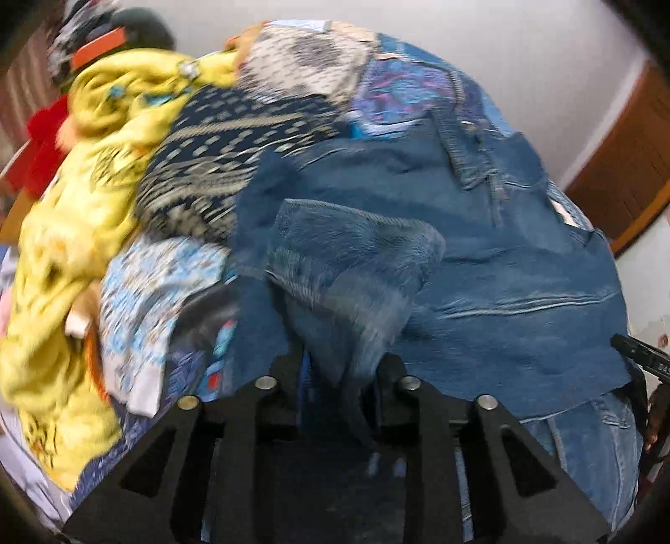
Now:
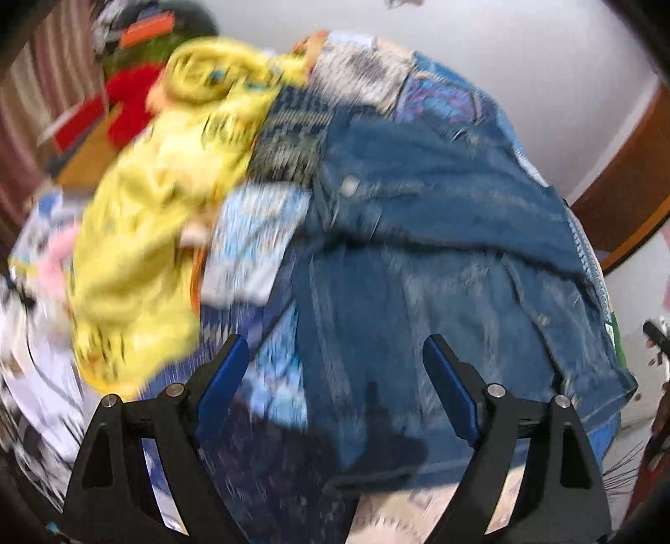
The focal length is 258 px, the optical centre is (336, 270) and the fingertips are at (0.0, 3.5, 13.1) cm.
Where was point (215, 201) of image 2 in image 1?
[97, 272]
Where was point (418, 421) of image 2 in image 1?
out of view
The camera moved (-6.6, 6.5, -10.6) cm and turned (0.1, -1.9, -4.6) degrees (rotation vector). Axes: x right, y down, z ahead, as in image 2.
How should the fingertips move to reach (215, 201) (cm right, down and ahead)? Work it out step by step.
Same point in image 1: (97, 272)
Lens distortion: too large to triangulate
Estimated depth ≈ 26.9 cm
Right of the camera ≈ -14.0 cm
Down from the camera ≈ -8.0 cm
From the fingertips = (right, down, depth) − fingertips = (-14.0, -8.0, 26.9) − (0.0, 3.5, 13.1) = (-14.0, -11.5, 13.8) cm
Between the fingers? no
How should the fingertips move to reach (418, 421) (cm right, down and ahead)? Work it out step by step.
Same point in image 1: out of view, so can't triangulate
Estimated depth ≈ 14.4 cm
Right of the camera ≈ 5.5 cm
Down from the camera ≈ 10.1 cm
From the fingertips = (right, down, depth) − fingertips = (5.5, 10.1, 14.4) − (0.0, 3.5, 13.1) = (5.5, 6.6, 1.3) cm
Between the fingers? no
